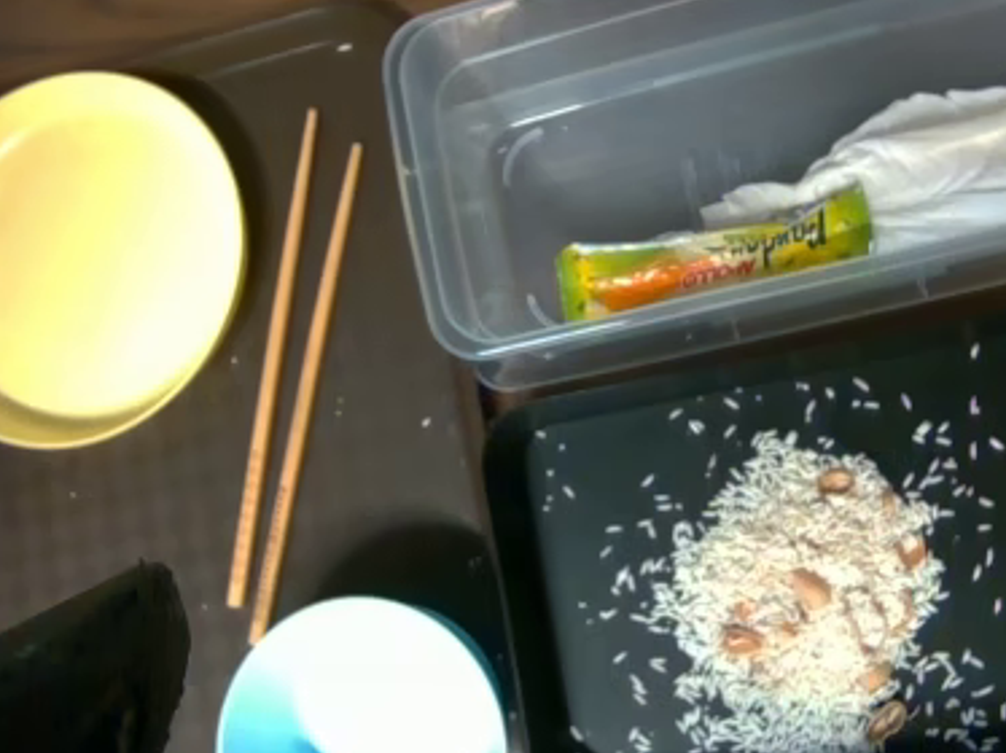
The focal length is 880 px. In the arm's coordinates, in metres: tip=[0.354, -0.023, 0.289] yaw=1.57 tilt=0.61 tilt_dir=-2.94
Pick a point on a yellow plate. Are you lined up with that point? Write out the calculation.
Yellow plate: at (68, 264)
Going straight down, the gripper lands at: (696, 518)
Offset right in the image ≈ -0.315 m
Offset up in the image ≈ 0.120 m
Image right, in the arm's axes = (cos(yaw), sin(yaw)) = (cos(1.57), sin(1.57)) = (0.001, 1.000)
Image up, in the arm's axes = (-sin(yaw), cos(yaw)) = (-1.000, 0.001)
Move = offset right * image right + offset up * image up = -0.315 * (0.001, 1.000) + 0.120 * (-1.000, 0.001) = (-0.120, -0.315) m
Target = tip + move = (0.354, -0.023) + (-0.120, -0.315) = (0.234, -0.338) m
Length of the move = sqrt((-0.120)^2 + (-0.315)^2) = 0.337 m
Lined up (within 0.02 m)? 0.337 >= 0.02, so no
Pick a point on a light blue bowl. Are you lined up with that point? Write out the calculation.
Light blue bowl: at (361, 716)
Going straight down, the gripper lands at: (696, 518)
Offset right in the image ≈ -0.146 m
Offset up in the image ≈ -0.087 m
Image right, in the arm's axes = (cos(yaw), sin(yaw)) = (cos(1.57), sin(1.57)) = (0.001, 1.000)
Image up, in the arm's axes = (-sin(yaw), cos(yaw)) = (-1.000, 0.001)
Move = offset right * image right + offset up * image up = -0.146 * (0.001, 1.000) + (-0.087) * (-1.000, 0.001) = (0.087, -0.146) m
Target = tip + move = (0.354, -0.023) + (0.087, -0.146) = (0.441, -0.169) m
Length of the move = sqrt(0.087^2 + (-0.146)^2) = 0.170 m
Lined up (within 0.02 m)? 0.170 >= 0.02, so no
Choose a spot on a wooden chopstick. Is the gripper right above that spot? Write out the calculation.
Wooden chopstick: at (351, 181)
Going straight down, the gripper lands at: (696, 518)
Offset right in the image ≈ -0.165 m
Offset up in the image ≈ 0.157 m
Image right, in the arm's axes = (cos(yaw), sin(yaw)) = (cos(1.57), sin(1.57)) = (0.001, 1.000)
Image up, in the arm's axes = (-sin(yaw), cos(yaw)) = (-1.000, 0.001)
Move = offset right * image right + offset up * image up = -0.165 * (0.001, 1.000) + 0.157 * (-1.000, 0.001) = (-0.157, -0.165) m
Target = tip + move = (0.354, -0.023) + (-0.157, -0.165) = (0.197, -0.188) m
Length of the move = sqrt((-0.157)^2 + (-0.165)^2) = 0.228 m
Lined up (within 0.02 m)? 0.228 >= 0.02, so no
